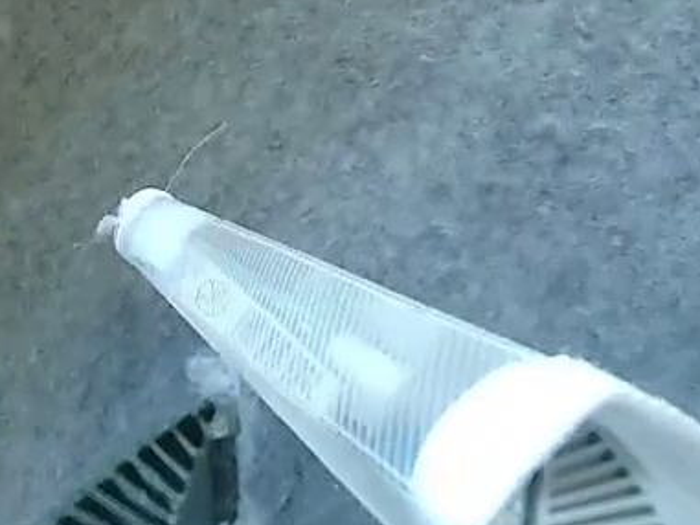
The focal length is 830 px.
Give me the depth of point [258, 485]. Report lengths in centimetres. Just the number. 33.0
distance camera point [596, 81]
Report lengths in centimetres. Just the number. 33.6
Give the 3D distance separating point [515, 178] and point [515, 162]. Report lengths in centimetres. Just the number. 0.7
